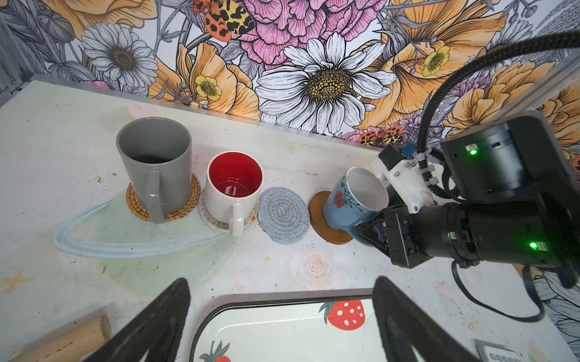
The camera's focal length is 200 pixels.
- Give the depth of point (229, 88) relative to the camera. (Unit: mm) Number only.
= 488
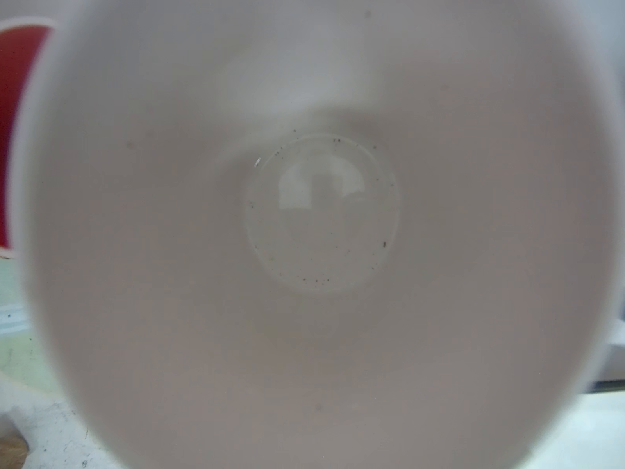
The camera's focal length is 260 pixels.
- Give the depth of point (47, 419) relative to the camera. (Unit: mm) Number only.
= 195
